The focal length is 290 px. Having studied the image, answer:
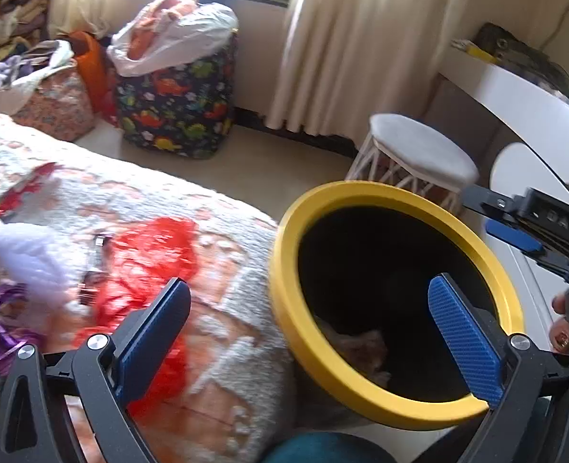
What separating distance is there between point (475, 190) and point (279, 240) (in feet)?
0.516

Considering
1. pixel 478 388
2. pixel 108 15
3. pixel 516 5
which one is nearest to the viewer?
pixel 478 388

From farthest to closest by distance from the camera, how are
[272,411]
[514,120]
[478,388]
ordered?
[514,120], [272,411], [478,388]

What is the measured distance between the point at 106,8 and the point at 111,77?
432 millimetres

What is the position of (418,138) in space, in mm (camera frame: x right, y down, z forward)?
(377, -257, 739)

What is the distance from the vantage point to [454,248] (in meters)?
0.325

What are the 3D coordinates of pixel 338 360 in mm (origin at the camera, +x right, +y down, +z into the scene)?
(33, 82, 172)

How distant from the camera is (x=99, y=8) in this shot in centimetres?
99.4

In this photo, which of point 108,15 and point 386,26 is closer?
point 386,26

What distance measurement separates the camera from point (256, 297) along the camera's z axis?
24.0cm

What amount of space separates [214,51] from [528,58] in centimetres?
124.8

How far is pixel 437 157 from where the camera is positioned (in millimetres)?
680

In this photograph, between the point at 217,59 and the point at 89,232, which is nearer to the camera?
the point at 89,232

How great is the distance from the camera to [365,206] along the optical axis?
330 millimetres

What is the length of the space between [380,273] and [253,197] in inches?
30.99

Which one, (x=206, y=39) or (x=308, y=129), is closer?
(x=206, y=39)

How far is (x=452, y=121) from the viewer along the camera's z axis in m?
1.162

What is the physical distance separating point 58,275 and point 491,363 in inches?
10.54

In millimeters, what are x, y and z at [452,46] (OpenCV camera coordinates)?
(725, -795, 935)

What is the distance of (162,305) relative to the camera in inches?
3.74

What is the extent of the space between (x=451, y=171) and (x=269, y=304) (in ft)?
2.056

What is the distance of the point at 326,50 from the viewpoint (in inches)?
40.00

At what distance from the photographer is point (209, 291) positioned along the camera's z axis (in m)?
0.222
